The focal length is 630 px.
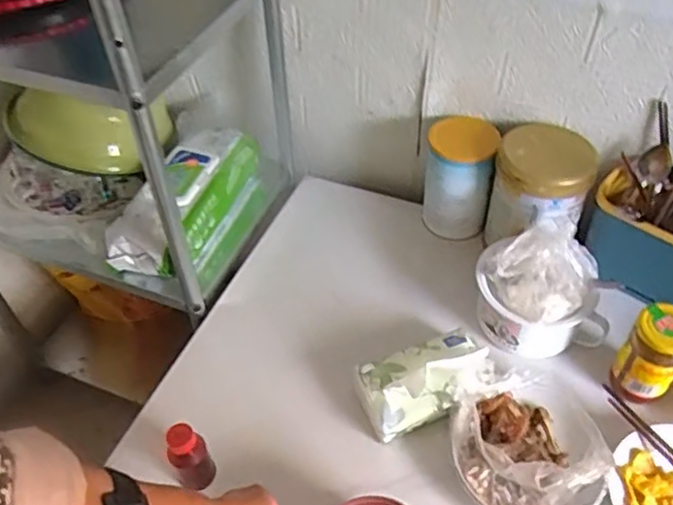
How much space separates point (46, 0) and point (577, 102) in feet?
2.157

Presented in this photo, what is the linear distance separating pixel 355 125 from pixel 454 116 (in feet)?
0.585

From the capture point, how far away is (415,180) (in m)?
1.024

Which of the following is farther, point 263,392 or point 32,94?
point 32,94

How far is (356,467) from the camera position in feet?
2.424

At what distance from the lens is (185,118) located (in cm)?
106.4

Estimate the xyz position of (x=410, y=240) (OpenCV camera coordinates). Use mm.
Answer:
(119, -20, 1016)

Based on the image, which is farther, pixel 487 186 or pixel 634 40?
pixel 487 186

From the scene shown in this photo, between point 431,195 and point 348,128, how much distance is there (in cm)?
19.6

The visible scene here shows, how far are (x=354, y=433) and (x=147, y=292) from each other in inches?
14.00

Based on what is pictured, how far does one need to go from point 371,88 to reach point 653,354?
526 millimetres

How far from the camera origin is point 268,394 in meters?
0.806

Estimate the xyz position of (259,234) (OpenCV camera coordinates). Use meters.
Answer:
(-0.116, -0.027, 0.963)

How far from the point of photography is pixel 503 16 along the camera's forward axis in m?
0.776

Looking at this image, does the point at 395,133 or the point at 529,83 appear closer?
the point at 529,83

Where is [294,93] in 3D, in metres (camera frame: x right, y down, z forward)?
(-0.063, -0.242, 0.965)

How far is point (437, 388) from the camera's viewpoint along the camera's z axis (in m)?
0.735

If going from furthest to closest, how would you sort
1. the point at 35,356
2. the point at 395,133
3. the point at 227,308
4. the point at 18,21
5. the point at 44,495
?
1. the point at 35,356
2. the point at 395,133
3. the point at 227,308
4. the point at 18,21
5. the point at 44,495

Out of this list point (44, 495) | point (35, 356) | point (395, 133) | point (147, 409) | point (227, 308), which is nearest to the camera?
point (44, 495)

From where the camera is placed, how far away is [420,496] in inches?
27.58

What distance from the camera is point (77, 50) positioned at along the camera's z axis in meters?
0.773

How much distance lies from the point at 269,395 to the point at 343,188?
1.263 feet

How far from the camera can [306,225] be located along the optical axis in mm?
981
